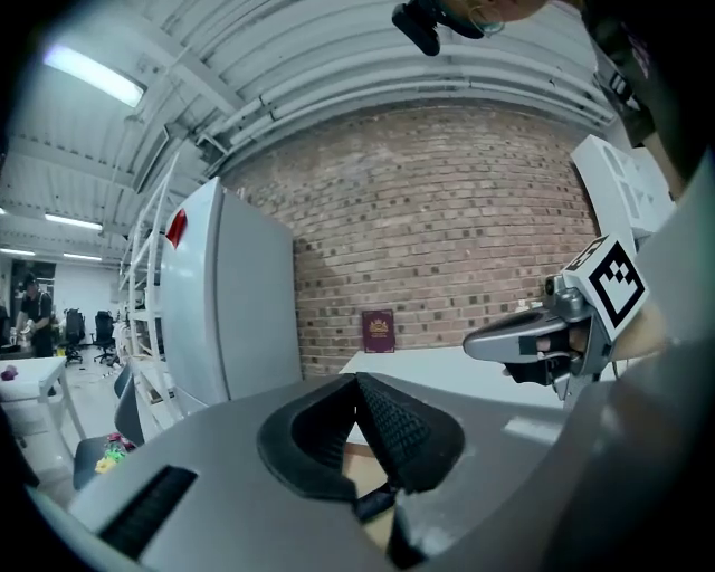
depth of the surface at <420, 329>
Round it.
about 0.84 meters
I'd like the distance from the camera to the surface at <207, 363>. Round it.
about 0.44 meters
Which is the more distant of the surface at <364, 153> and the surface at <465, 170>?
the surface at <364, 153>
